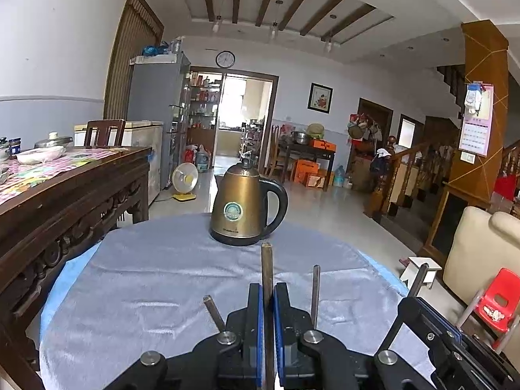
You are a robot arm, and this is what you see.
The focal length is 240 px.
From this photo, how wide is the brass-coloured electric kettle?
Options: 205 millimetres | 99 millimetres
205 millimetres
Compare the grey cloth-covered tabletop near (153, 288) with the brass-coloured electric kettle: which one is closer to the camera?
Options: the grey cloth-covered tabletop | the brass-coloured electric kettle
the grey cloth-covered tabletop
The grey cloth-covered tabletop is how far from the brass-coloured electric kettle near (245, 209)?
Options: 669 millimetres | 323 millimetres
323 millimetres
